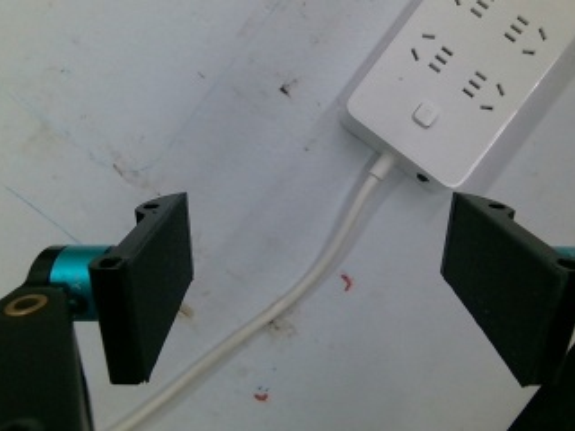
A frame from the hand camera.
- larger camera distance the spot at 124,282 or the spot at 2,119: the spot at 2,119
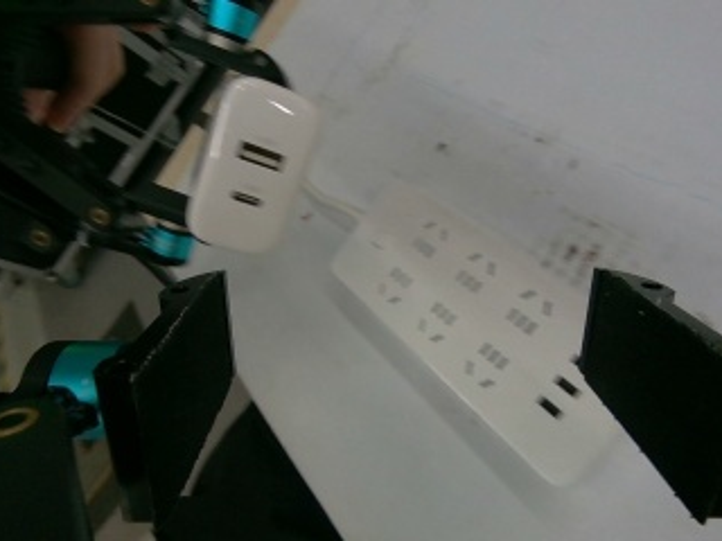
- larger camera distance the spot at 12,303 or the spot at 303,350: the spot at 12,303
